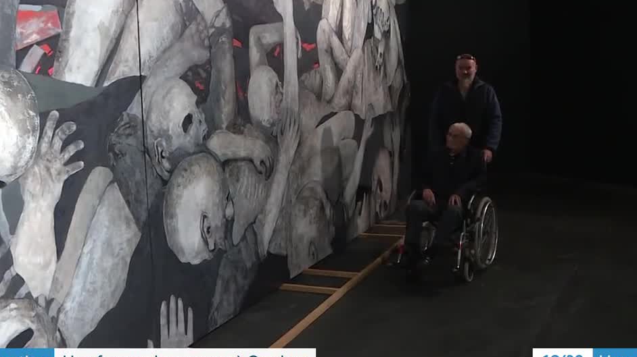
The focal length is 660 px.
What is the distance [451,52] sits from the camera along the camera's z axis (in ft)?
27.9

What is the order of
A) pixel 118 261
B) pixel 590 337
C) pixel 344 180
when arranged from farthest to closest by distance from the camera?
pixel 344 180, pixel 590 337, pixel 118 261

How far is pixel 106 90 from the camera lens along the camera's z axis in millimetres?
2427

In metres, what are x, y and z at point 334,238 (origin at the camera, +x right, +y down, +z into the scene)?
(0.11, 0.43, 4.76)

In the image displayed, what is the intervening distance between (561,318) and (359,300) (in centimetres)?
107

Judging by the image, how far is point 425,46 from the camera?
334 inches

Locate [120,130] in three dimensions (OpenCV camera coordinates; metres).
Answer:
(-0.76, -0.18, 2.52)

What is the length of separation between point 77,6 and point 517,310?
2625mm

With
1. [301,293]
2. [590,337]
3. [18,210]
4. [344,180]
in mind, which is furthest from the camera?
[344,180]

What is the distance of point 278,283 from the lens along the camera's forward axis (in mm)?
3933

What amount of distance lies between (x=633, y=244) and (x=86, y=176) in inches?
161

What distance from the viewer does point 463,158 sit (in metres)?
4.07

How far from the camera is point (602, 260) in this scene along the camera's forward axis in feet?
14.8

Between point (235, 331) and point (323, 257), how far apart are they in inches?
56.2

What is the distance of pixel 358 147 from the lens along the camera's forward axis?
522 cm

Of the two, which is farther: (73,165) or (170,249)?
(170,249)

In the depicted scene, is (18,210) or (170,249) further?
(170,249)

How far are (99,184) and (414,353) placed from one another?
1.56m

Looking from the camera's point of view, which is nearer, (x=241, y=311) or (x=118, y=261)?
(x=118, y=261)

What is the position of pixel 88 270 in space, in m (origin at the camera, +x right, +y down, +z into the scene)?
(-0.83, 0.33, 2.39)

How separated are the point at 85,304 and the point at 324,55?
2614 mm

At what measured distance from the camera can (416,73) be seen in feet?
27.8

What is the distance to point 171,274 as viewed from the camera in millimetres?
2871
